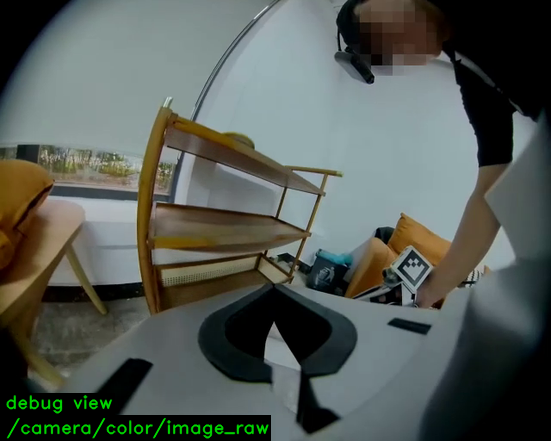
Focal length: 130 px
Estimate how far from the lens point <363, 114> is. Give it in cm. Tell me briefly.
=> Looks like 86.5 centimetres.
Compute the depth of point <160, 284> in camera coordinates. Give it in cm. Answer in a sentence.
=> The depth is 43.0 centimetres.
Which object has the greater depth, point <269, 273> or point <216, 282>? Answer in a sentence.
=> Point <269, 273> is deeper.
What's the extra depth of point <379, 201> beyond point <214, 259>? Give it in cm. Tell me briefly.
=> Roughly 25.1 centimetres.
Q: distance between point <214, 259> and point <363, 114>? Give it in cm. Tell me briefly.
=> Straight line: 165.8 centimetres.
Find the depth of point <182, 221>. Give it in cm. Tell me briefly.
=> Roughly 31.8 centimetres from the viewpoint.
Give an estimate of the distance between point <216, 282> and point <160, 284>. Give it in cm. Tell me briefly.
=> Roughly 28.2 centimetres.
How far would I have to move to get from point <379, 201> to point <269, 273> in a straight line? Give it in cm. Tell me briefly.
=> Roughly 100.8 centimetres.
